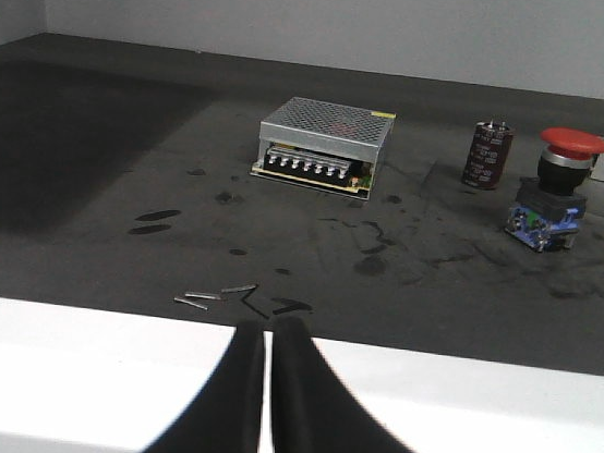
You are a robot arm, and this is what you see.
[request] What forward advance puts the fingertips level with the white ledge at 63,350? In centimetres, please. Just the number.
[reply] 7.8
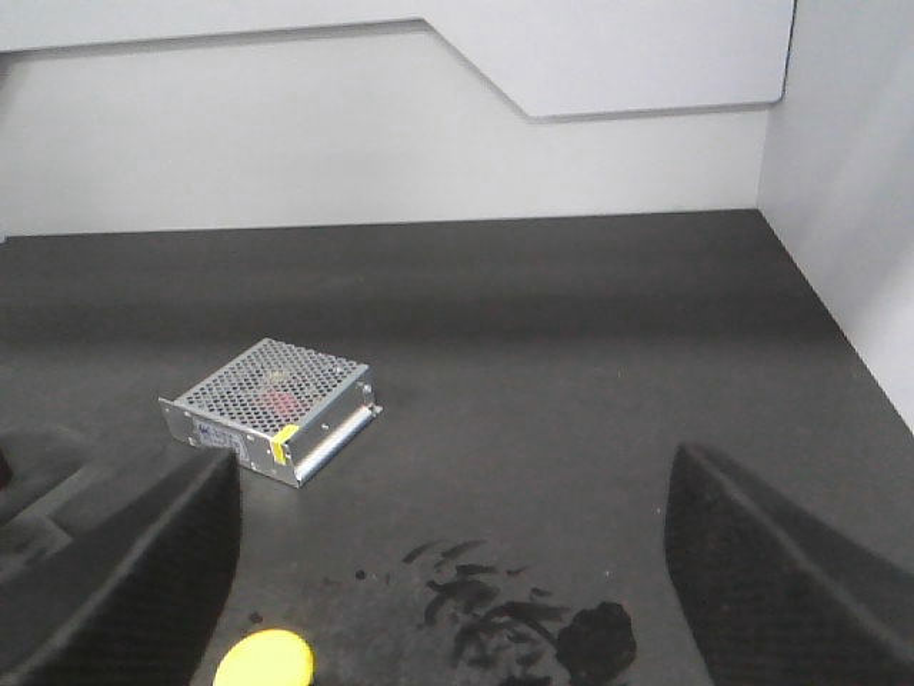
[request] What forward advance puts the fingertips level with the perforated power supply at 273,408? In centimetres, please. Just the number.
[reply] 35.0
